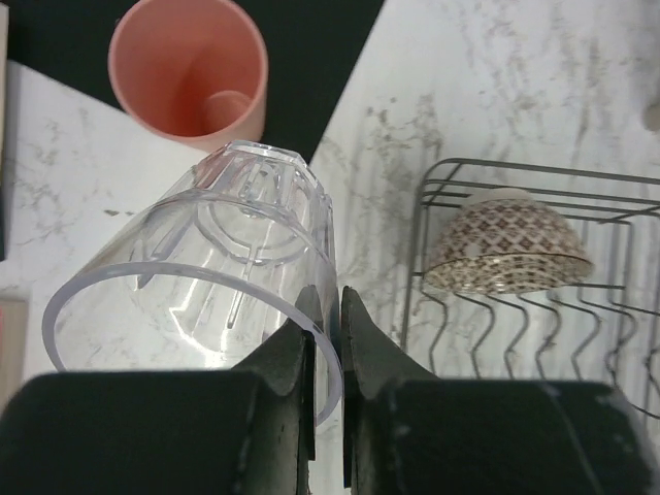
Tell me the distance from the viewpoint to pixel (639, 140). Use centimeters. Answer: Approximately 38.9 cm.
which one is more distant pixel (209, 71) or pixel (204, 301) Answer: That's pixel (209, 71).
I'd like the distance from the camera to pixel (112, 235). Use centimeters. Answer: Around 35.3 cm.
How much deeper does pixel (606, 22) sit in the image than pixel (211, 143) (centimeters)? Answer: 13.5 cm farther.
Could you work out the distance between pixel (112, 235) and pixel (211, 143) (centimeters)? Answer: roughly 16.8 cm
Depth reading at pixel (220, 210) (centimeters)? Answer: 12.6 cm, roughly.
